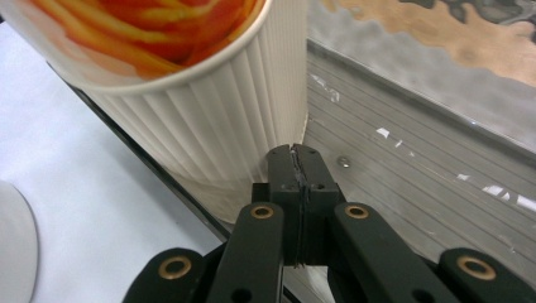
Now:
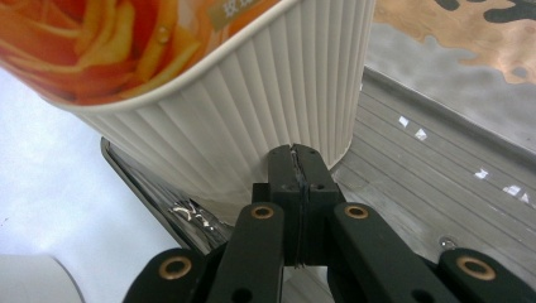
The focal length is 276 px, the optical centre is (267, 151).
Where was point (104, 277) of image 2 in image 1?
[55, 199]
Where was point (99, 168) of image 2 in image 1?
[60, 116]
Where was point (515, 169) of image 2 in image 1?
[404, 107]
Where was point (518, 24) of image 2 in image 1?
out of view
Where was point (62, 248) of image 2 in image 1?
[20, 178]
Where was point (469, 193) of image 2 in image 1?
[367, 125]
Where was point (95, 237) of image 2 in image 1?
[51, 169]
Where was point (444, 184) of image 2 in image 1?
[348, 119]
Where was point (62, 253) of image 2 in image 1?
[19, 182]
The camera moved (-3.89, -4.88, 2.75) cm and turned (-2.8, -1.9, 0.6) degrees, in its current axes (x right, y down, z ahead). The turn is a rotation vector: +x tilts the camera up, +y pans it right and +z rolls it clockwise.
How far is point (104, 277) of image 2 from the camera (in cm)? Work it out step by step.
Match in image 1: (55, 199)
Lens distortion: small
Corrected for the turn = (55, 199) rotated by (2.8, 1.9, -0.6) degrees = (71, 186)
Disparity in y = 186 - 277 = -91 px
Pixels from centre = 186 - 151 = 35 px
Depth = (focal length * move down - pixels from centre * move ahead) / disparity = (276 * (-4.88) - 35 * 2.75) / (-91) = (-1346.88 - 96.25) / (-91) = -1443.13 / (-91) = 15.9 cm
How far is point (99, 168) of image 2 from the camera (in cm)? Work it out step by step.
Match in image 1: (60, 116)
Lens distortion: small
Corrected for the turn = (60, 116) rotated by (2.8, 1.9, -0.6) degrees = (72, 105)
Disparity in y = 105 - 168 = -63 px
Pixels from centre = 105 - 151 = -46 px
Depth = (focal length * move down - pixels from centre * move ahead) / disparity = (276 * (-4.88) - (-46) * 2.75) / (-63) = (-1346.88 - (-126.5)) / (-63) = -1220.38 / (-63) = 19.4 cm
